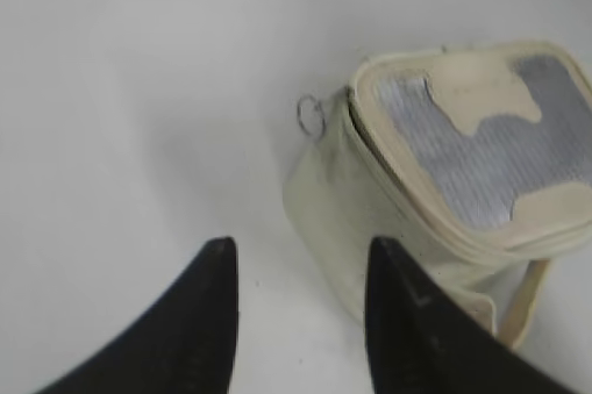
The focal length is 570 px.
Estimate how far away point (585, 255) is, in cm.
49.2
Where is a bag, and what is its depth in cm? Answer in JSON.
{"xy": [487, 158], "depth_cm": 33.4}
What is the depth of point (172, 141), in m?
0.454
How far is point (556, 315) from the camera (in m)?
0.449
